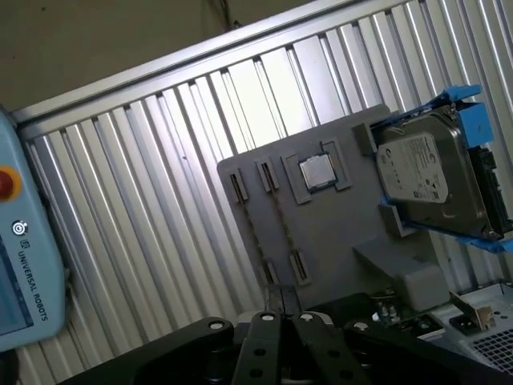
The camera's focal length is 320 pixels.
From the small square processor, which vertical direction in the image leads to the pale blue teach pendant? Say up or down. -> down
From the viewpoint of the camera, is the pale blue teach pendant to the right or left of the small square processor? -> left
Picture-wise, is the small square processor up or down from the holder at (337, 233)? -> up
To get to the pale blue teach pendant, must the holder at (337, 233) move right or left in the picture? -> left
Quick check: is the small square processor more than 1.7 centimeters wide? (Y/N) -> Y
